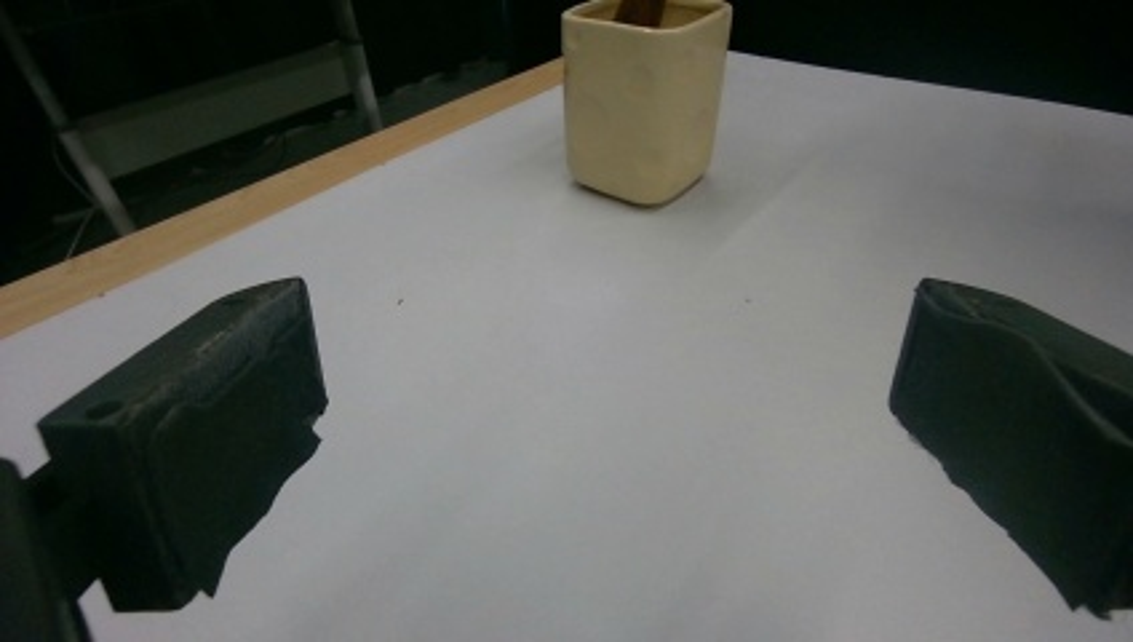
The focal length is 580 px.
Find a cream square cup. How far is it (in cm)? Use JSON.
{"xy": [642, 86], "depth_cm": 32.7}
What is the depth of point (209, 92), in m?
1.490
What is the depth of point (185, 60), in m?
1.497
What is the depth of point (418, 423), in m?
0.249
